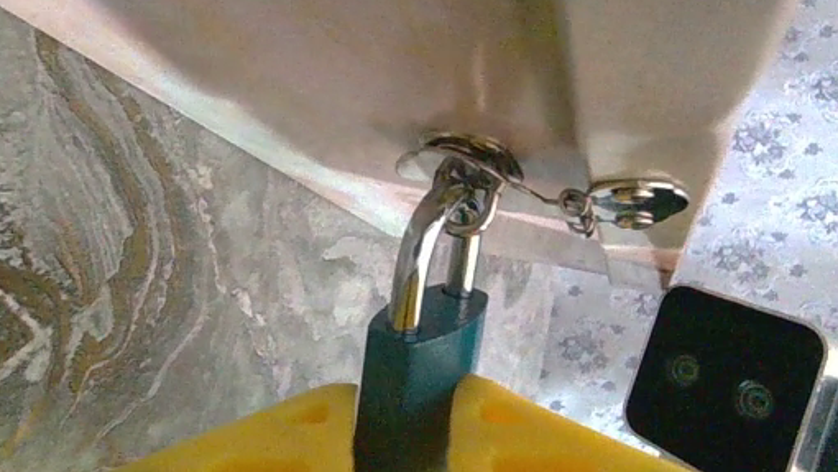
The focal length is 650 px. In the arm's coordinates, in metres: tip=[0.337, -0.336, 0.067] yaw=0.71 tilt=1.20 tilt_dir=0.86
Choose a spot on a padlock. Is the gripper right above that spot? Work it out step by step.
Padlock: at (423, 341)
Where the gripper would land: (131, 350)
Error right in the image ≈ -0.002 m
Error up in the image ≈ 0.015 m
Image right, in the arm's axes = (cos(yaw), sin(yaw)) = (cos(0.71), sin(0.71)) = (0.758, 0.652)
Image up, in the arm's axes = (-sin(yaw), cos(yaw)) = (-0.652, 0.758)
Move = error right · image right + error up · image up = -0.002 · (0.758, 0.652) + 0.015 · (-0.652, 0.758) = (-0.011, 0.010) m
New position = tip + move = (0.337, -0.336) + (-0.011, 0.010) = (0.326, -0.326) m
Length of the move = √((-0.011)² + 0.010²) = 0.015 m
Lined up (within 0.02 m)? 0.015 < 0.02, so yes
